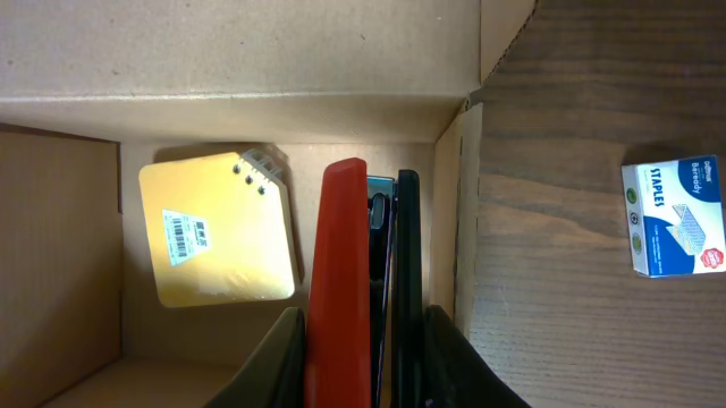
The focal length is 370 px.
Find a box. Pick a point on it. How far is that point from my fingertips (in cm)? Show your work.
Where the fingertips would meet: pixel (358, 337), depth ~ 9.5 cm
Box: pixel (672, 187), depth ~ 16.1 cm
Ahead = object depth - fingertip depth = 16.1 - 9.5 = 6.6 cm
Right of the fingertips ~ 13.9 cm
Down from the fingertips ~ -4.1 cm
Distance = sqrt(ahead**2 + right**2 + down**2) = sqrt(6.6**2 + 13.9**2 + (-4.1)**2) = 15.9 cm
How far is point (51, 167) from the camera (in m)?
0.17
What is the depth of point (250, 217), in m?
0.19
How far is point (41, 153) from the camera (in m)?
0.17
